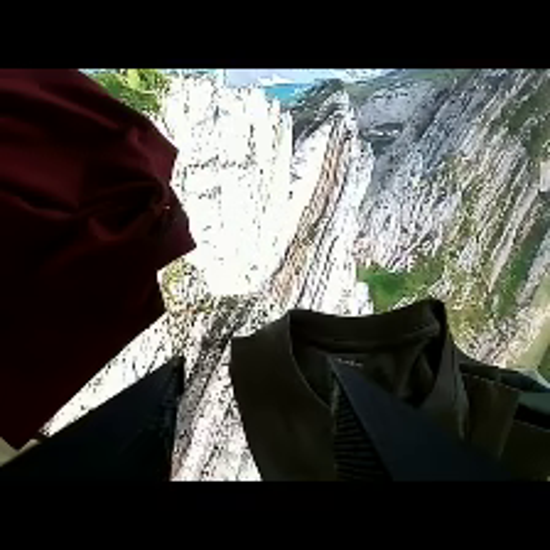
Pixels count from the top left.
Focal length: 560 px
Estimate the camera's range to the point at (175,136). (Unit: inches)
Approximately 20.1 in
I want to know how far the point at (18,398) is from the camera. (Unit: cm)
Approximately 49.0 cm
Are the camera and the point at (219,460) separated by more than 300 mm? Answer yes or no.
Yes
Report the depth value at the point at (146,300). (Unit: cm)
Approximately 50.7 cm
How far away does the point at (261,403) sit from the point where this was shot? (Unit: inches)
Approximately 20.0 in
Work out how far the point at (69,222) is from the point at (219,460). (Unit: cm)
Approximately 25.2 cm
